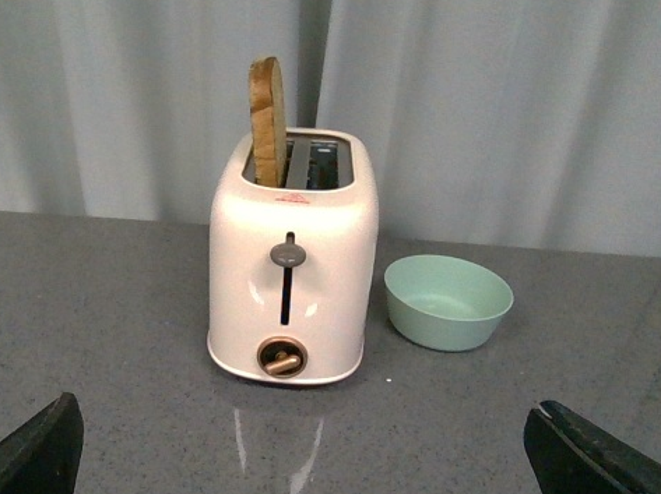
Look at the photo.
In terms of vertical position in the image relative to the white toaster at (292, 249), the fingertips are further down.
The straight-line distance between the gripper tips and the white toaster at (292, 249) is 28cm.
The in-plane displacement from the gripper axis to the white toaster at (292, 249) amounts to 2cm right and 9cm down.
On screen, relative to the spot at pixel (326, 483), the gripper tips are higher.
